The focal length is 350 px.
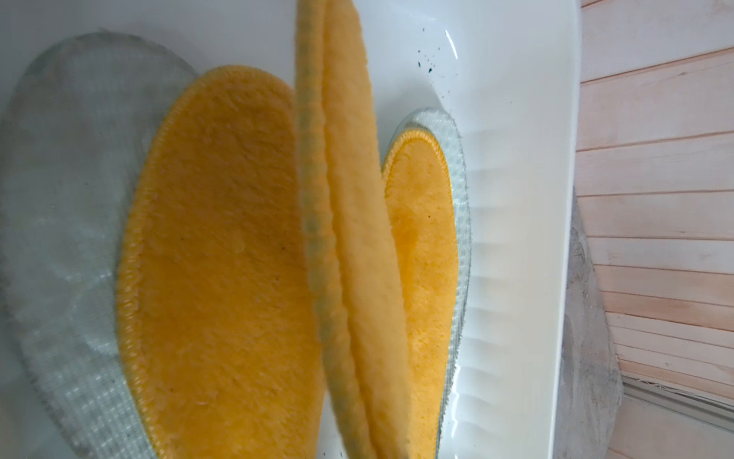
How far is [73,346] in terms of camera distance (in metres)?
0.10

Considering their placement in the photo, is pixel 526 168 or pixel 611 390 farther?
pixel 611 390

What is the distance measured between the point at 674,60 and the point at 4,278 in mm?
398

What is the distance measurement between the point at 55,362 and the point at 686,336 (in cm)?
74.2

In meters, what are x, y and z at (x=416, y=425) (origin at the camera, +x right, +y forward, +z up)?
(0.030, 0.200, -0.111)

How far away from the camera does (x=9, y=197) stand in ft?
0.31

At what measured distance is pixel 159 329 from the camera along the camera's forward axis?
0.11 m

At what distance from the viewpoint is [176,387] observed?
10.6 centimetres

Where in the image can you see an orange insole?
(343, 218)

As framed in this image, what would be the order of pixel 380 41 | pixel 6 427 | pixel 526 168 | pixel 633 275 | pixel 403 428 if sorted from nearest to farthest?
pixel 403 428
pixel 6 427
pixel 380 41
pixel 526 168
pixel 633 275

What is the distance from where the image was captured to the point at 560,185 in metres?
0.19

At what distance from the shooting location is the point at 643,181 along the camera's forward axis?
36.9cm

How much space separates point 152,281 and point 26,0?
2.79 inches

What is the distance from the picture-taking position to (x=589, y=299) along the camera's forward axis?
0.45 m

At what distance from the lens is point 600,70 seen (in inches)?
11.85

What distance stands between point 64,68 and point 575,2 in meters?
0.20

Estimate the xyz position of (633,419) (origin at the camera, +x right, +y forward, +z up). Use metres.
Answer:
(0.566, 0.675, -0.378)

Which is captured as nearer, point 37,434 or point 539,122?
point 37,434
